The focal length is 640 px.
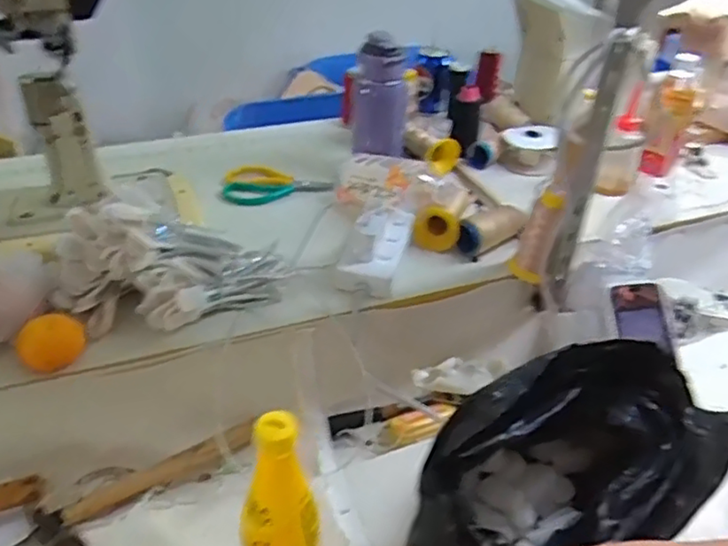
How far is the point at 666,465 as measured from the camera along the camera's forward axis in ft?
1.88

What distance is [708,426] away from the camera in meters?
0.58

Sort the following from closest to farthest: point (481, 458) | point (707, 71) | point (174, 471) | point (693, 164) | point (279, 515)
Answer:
point (279, 515), point (481, 458), point (174, 471), point (693, 164), point (707, 71)

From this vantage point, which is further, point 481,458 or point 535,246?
point 535,246

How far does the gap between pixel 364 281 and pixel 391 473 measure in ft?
0.76

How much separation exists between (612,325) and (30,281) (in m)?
0.66

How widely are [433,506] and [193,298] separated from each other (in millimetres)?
360

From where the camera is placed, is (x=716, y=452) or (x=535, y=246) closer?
(x=716, y=452)

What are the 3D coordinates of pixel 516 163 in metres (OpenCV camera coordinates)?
(0.255, -0.183, 1.061)

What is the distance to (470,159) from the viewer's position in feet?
3.48

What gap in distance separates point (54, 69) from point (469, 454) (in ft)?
2.23

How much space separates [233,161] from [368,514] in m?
0.63

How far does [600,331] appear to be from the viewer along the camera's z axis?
75.6 cm

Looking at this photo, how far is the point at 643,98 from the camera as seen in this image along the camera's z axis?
0.92m

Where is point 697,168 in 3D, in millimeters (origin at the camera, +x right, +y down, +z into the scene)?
(574, -179, 1093)

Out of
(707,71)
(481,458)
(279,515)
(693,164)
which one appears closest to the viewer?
(279,515)

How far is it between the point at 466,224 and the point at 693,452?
0.38m

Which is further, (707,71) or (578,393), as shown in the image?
(707,71)

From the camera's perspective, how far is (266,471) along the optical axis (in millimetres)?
467

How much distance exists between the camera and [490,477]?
0.64 m

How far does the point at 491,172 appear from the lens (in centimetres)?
102.4

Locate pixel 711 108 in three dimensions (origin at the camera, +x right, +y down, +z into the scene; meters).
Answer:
(0.631, -0.298, 1.154)

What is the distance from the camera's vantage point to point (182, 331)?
71.6 centimetres
